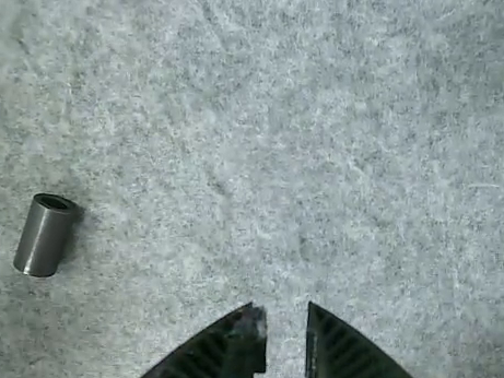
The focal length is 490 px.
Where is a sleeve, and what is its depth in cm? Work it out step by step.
Location: (46, 234)
Edges: (33, 277), (59, 195)
Apparent size = √((59 - 33)² + (277 - 195)²) = 86 px
Actual size ≈ 3.8 cm
Distance from the camera = focal length · actual size / apparent size = 490 · 3.8 / 86 = 21.7 cm
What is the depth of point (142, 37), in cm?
20.2
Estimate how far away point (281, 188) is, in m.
0.215
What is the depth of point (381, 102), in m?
0.203
